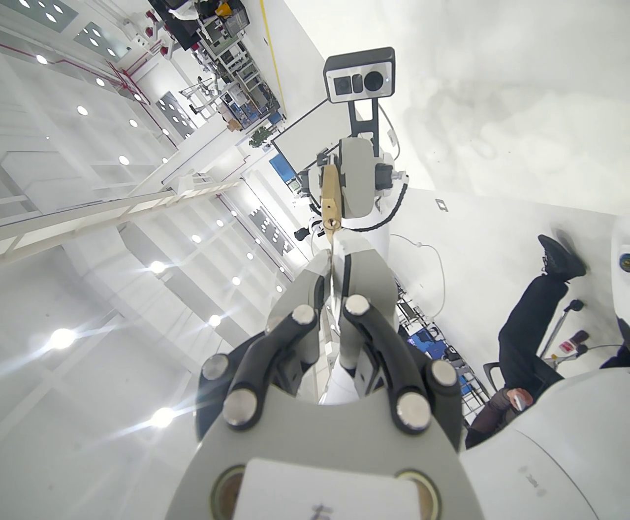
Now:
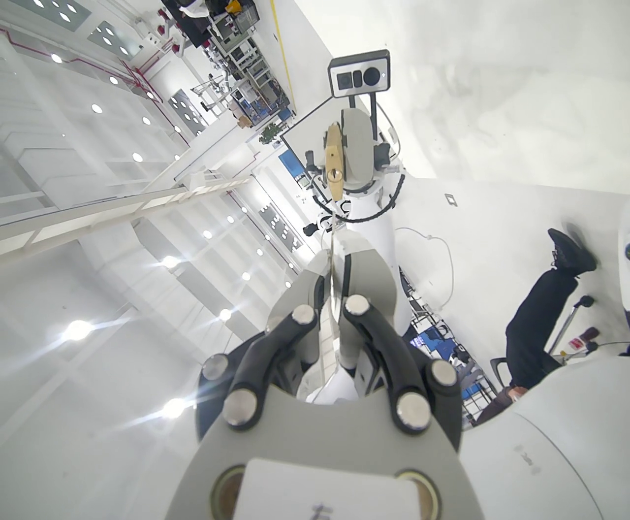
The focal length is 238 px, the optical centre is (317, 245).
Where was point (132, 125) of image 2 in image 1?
[119, 128]
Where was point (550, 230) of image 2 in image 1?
[540, 236]
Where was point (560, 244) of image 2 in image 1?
[550, 250]
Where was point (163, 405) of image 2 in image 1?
[151, 415]
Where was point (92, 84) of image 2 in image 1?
[78, 86]
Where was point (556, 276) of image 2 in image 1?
[547, 281]
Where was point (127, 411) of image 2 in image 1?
[114, 422]
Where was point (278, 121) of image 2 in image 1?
[268, 124]
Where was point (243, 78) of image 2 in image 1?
[233, 81]
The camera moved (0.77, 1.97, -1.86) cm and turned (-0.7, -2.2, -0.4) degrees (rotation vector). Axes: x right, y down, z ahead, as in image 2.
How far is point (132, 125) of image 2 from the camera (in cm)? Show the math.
Match in image 1: (119, 128)
Lens distortion: too large to triangulate
Estimated depth: about 442.2 cm
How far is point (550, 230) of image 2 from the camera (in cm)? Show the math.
Match in image 1: (540, 236)
Lens distortion: too large to triangulate
Estimated depth: about 105.6 cm
